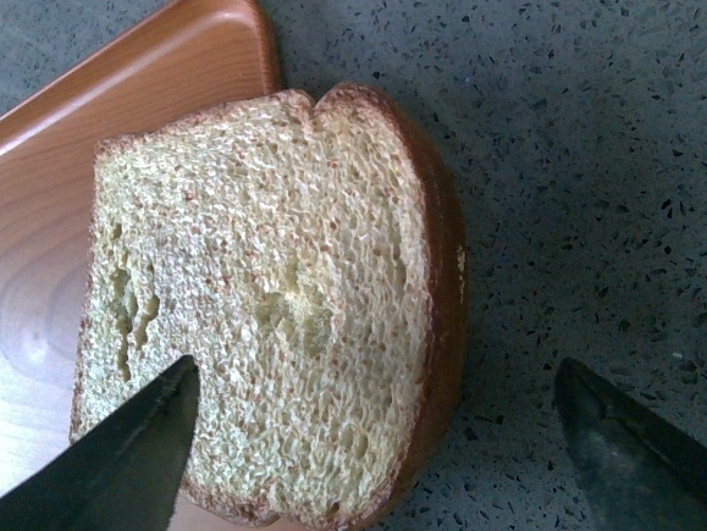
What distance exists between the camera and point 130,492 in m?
0.07

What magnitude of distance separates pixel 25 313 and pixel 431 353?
21.7 centimetres

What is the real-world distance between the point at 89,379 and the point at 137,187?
6.8 centimetres

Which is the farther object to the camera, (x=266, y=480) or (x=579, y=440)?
(x=266, y=480)

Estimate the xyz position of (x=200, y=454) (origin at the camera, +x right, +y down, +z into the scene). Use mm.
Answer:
(-39, 49, 124)

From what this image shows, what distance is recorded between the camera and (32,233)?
23.1cm

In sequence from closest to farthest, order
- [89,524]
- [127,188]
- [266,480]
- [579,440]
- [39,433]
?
[89,524]
[579,440]
[266,480]
[127,188]
[39,433]

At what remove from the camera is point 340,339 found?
0.11m

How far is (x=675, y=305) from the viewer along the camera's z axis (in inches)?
4.53

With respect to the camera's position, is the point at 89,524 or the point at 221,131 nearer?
the point at 89,524

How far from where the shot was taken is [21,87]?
0.841 feet

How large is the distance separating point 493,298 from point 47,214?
210 millimetres

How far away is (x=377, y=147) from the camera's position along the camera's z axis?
105 mm

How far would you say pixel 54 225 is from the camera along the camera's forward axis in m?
0.22

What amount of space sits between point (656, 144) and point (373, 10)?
0.10 metres

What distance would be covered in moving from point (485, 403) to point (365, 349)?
0.155 feet

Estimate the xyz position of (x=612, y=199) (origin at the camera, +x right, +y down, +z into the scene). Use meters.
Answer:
(0.065, -0.017, 0.123)

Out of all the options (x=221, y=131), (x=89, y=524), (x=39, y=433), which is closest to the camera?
(x=89, y=524)

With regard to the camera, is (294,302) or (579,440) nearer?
(579,440)

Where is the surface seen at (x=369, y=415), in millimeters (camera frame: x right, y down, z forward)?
(3, 31, 102)

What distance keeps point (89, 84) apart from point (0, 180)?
83 millimetres

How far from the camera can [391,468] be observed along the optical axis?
0.319 ft

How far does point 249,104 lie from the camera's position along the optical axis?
0.422ft
